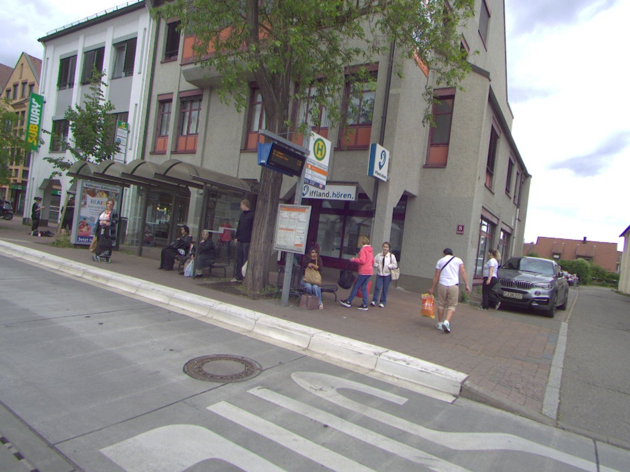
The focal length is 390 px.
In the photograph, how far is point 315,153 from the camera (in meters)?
7.85

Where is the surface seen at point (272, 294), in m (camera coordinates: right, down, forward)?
(-0.95, 1.27, 8.82)

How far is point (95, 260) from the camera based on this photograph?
10.5 m

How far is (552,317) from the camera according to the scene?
10597 mm

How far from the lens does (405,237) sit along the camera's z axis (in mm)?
12645

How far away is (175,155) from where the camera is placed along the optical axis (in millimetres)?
16366

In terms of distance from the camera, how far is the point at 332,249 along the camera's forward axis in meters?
15.9

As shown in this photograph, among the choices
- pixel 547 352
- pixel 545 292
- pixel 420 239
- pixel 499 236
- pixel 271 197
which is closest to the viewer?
pixel 547 352

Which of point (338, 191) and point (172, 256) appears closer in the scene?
point (172, 256)

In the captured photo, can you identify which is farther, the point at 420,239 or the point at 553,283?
the point at 420,239

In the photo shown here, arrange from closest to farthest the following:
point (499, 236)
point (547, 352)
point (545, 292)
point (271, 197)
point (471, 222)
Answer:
point (547, 352), point (271, 197), point (545, 292), point (471, 222), point (499, 236)

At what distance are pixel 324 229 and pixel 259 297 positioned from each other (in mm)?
7445

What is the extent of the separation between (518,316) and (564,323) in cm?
114

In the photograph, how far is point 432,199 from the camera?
12213 mm

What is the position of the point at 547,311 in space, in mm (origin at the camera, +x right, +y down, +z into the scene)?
(6554, 2054, 10542)

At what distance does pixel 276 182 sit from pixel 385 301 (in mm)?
3602

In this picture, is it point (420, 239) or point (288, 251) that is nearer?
point (288, 251)

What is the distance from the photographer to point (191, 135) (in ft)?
52.9

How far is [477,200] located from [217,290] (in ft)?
30.2

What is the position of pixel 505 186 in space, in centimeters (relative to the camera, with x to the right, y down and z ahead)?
(872, -218, 1733)

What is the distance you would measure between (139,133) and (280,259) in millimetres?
8375

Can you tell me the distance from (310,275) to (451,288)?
2.77 m

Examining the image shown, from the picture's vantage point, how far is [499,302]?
33.8 feet
